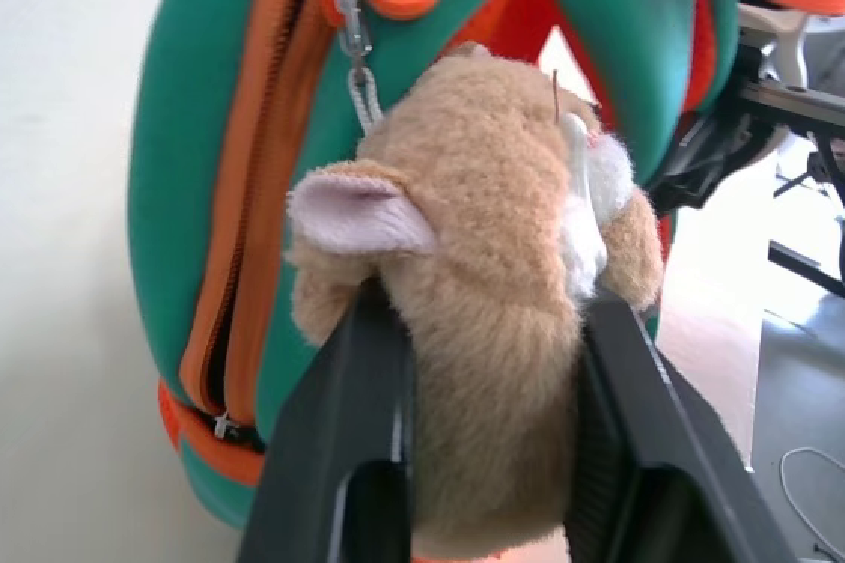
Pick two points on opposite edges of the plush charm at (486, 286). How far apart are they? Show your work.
Actual size ~ 5.3 cm
Opposite edges: (394, 106), (572, 453)
Size in the image = sqrt((572 - 394)**2 + (453 - 106)**2) = 390 px
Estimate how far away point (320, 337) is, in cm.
8.4
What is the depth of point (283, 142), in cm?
11.3
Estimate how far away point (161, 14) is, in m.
0.11
